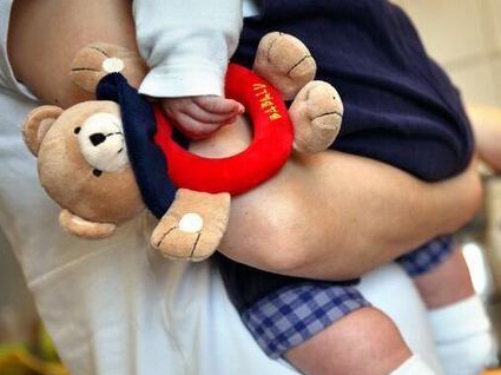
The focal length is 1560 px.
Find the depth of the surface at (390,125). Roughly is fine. It's 1.26 metres away.
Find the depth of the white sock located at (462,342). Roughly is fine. It's 1.41 metres away.
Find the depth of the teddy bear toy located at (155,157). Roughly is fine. It's 1.14 metres away.
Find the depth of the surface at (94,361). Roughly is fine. It's 1.35 metres away.
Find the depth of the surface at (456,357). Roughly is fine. It's 1.41 metres away.
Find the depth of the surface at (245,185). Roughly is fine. It's 1.17 metres away.
